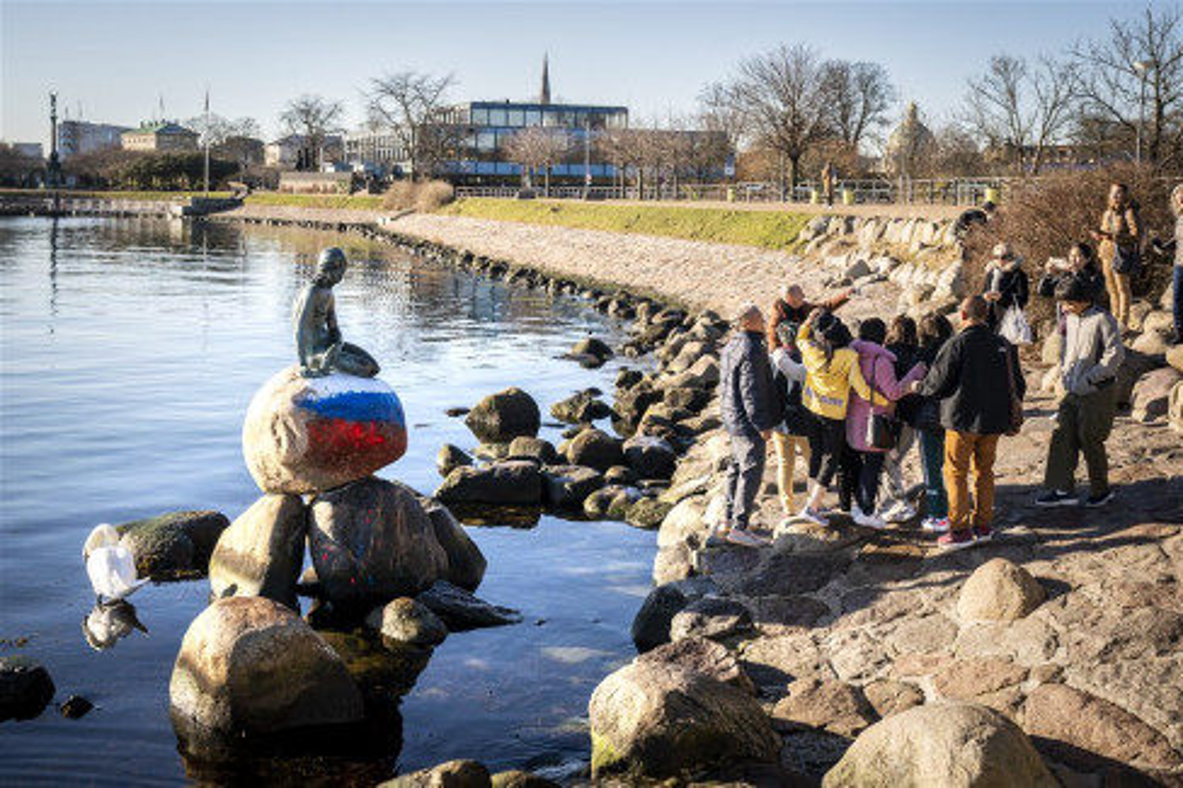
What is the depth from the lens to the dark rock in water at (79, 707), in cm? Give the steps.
Edge pixels: (59, 707), (94, 707)
Real size across the line of sight ~ 25.2 cm
Size in the image = 94 - 59 = 35 px
Focal length ~ 1260 px
Depth = focal length * real size / size in the image = 1260 * 25.2 / 35 = 907.2 cm
